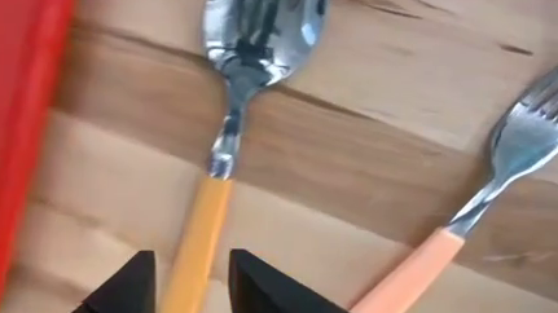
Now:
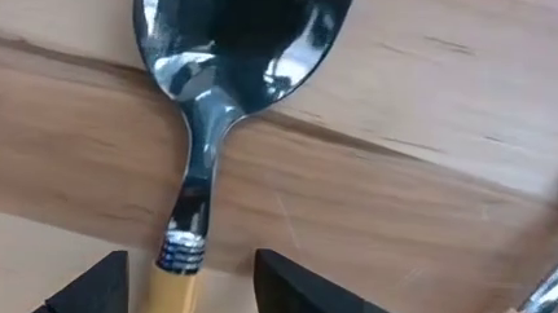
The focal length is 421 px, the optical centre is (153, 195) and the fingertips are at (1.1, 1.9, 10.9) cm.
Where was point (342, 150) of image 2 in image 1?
[329, 113]
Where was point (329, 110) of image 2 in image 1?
[321, 87]
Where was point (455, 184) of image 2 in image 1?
[405, 139]
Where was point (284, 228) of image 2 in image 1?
[288, 159]
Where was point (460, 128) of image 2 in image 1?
[407, 103]
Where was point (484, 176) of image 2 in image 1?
[425, 135]
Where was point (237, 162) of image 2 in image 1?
[261, 115]
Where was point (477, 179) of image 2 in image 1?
[420, 137]
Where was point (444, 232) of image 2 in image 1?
[396, 171]
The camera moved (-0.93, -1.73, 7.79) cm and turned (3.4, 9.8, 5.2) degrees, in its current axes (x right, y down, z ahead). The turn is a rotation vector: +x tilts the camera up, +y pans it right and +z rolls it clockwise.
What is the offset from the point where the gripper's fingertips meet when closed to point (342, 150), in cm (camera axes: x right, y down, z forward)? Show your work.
In image 1: (329, 113)
Lens distortion: small
Without the rotation = (329, 113) rotated by (-3.4, -9.8, -5.2) degrees = (242, 131)
Parallax in x = 242 - 342 = -100 px
Pixels from centre = 242 - 153 = 89 px
Depth = (focal length · move right - pixels from centre · move ahead) / parallax = (421 · (-0.93) - 89 · 7.79) / (-100) = (-391.53 - 693.31) / (-100) = -1084.84 / (-100) = 10.8 cm
Right of the camera = (x - centre x) · depth / focal length = (342 - 153) · 10.8 / 421 = 4.8 cm
Down from the camera = (y - centre y) · depth / focal length = (150 - 195) · 10.8 / 421 = -1.2 cm
From the fingertips = (right, down, depth) - fingertips = (4.8, -1.2, 10.8) - (1.1, 1.9, 10.9) = (3.7, -3.1, -0.1) cm
Would closing now pinch that exact spot? no
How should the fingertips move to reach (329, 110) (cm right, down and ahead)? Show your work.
In image 1: (321, 87)
Lens distortion: small
Without the rotation = (321, 87) rotated by (-3.4, -9.8, -5.2) degrees = (232, 107)
Parallax in x = 232 - 329 = -97 px
Pixels from centre = 232 - 153 = 79 px
Depth = (focal length · move right - pixels from centre · move ahead) / parallax = (421 · (-0.93) - 79 · 7.79) / (-97) = (-391.53 - 615.41) / (-97) = -1006.94 / (-97) = 10.4 cm
Right of the camera = (x - centre x) · depth / focal length = (329 - 153) · 10.4 / 421 = 4.3 cm
Down from the camera = (y - centre y) · depth / focal length = (110 - 195) · 10.4 / 421 = -2.1 cm
From the fingertips = (right, down, depth) - fingertips = (4.3, -2.1, 10.4) - (1.1, 1.9, 10.9) = (3.2, -4.0, -0.5) cm
Would closing now pinch that exact spot? no
